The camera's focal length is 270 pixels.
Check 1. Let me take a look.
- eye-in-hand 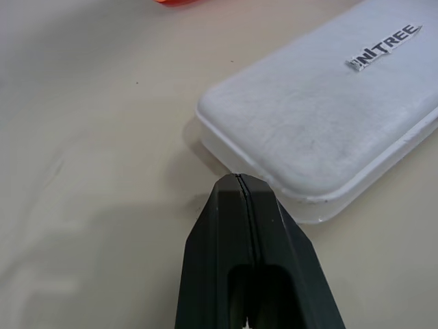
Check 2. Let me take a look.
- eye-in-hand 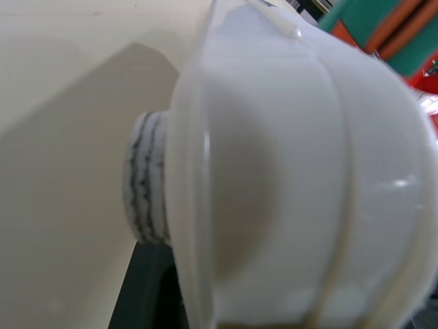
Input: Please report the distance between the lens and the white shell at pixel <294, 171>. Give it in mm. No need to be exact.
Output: 67 mm
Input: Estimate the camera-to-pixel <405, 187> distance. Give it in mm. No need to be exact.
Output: 69 mm
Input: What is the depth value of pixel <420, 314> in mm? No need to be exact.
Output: 76 mm
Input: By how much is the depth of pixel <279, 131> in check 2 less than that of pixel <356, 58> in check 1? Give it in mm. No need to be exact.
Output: 60 mm
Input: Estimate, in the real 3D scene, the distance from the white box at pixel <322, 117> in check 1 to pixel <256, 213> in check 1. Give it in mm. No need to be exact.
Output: 61 mm
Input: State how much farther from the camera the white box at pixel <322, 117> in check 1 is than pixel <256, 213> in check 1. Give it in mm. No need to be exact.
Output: 40 mm
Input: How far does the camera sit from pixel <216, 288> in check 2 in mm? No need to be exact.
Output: 71 mm
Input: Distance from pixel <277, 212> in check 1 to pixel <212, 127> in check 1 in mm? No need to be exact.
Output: 56 mm
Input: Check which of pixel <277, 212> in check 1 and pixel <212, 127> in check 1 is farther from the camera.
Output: pixel <212, 127> in check 1
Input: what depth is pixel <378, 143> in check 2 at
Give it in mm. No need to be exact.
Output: 71 mm
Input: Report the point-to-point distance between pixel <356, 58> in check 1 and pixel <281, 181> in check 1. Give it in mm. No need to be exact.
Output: 80 mm
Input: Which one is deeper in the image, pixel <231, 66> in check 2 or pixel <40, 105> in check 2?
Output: pixel <40, 105> in check 2
